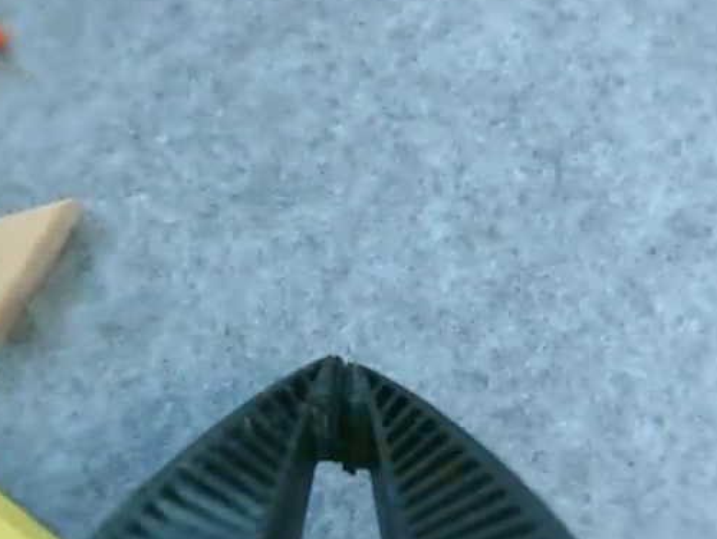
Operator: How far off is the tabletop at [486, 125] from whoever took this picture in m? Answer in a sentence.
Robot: I'd estimate 0.146 metres.
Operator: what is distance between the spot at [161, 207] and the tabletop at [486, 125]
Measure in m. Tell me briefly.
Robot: approx 0.075 metres
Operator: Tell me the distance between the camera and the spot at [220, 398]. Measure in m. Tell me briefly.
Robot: Maybe 0.138 metres.
